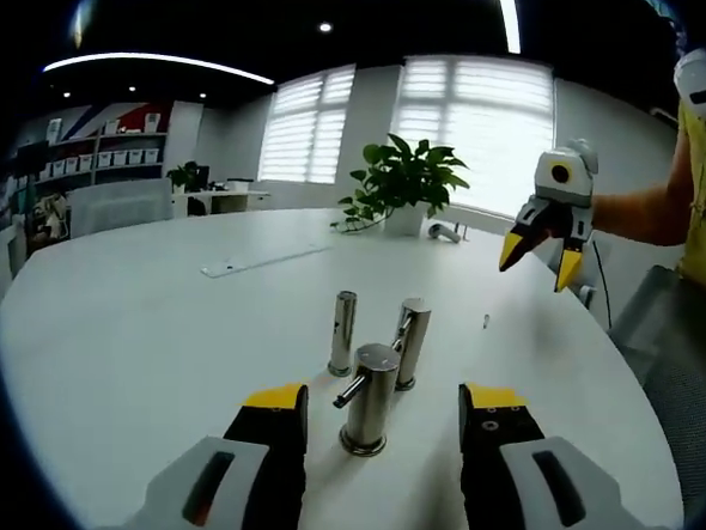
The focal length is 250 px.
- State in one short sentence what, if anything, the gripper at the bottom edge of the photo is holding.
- The gripper is open and isn't holding anything.
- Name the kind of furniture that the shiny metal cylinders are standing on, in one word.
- Table
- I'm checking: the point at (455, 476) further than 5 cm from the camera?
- Yes
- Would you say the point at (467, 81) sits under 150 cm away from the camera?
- No
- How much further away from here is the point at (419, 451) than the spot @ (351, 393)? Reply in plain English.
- The gap is 2.6 cm.
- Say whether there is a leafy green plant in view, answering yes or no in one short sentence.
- Yes, there is a leafy green plant in view.
